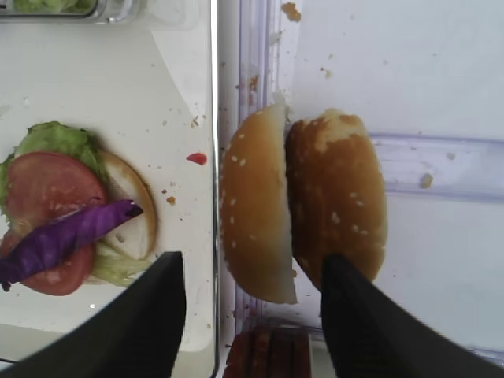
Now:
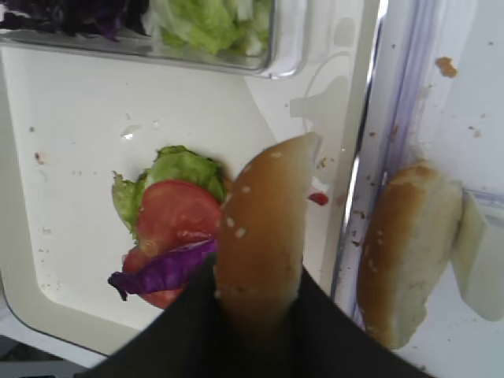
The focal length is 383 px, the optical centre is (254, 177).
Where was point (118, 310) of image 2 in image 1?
[15, 311]
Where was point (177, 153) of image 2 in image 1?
[49, 128]
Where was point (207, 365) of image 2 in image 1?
on the gripper
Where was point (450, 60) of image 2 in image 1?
[293, 4]
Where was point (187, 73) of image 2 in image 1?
[48, 43]
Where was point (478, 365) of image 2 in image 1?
hidden
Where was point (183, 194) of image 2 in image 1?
[50, 164]
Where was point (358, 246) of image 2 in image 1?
hidden
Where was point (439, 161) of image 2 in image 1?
[300, 106]
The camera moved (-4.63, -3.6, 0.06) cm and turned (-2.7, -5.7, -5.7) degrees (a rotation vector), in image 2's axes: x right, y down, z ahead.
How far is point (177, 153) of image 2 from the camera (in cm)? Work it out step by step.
Match in image 1: (49, 128)
Lens distortion: small
With the camera's turn undone = (49, 128) rotated by (2.7, 5.7, 5.7) degrees = (101, 95)
Parallax in x = 101 - 177 = -76 px
Pixels from centre = 101 - 254 = -153 px
Depth = (focal length × move right - pixels from centre × move ahead) / parallax = (383 × (-4.63) - (-153) × 0.06) / (-76) = (-1773.29 - (-9.18)) / (-76) = -1764.11 / (-76) = 23.2 cm
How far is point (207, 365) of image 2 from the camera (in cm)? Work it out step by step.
Match in image 1: it moves with the camera, so can't triangulate
Depth ≈ 6.3 cm
